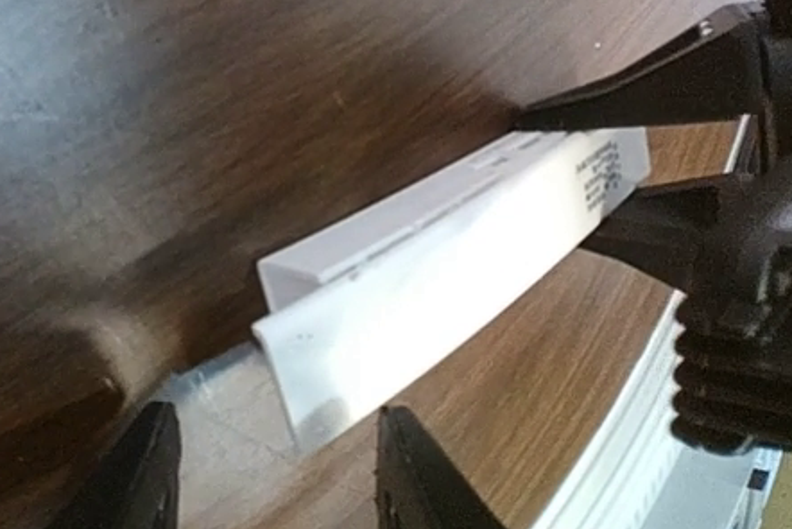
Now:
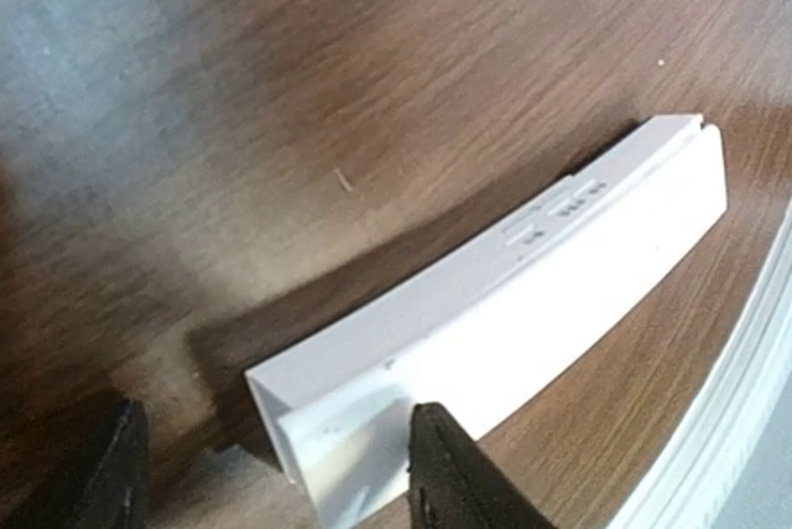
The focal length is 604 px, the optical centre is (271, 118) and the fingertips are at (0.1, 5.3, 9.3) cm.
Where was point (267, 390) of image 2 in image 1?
[284, 267]
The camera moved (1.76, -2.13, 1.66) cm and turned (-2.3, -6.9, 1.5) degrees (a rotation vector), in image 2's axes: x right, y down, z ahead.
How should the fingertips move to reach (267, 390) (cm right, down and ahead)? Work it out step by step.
In image 1: (284, 267)
Lens distortion: too large to triangulate
Estimated depth ≈ 9.6 cm
Right of the camera ≈ -0.1 cm
Down from the camera ≈ 4.6 cm
From the fingertips = (right, down, depth) − fingertips = (-0.1, 4.6, 9.6) − (0.1, 5.3, 9.3) = (-0.2, -0.7, 0.3) cm
Between the fingers? maybe
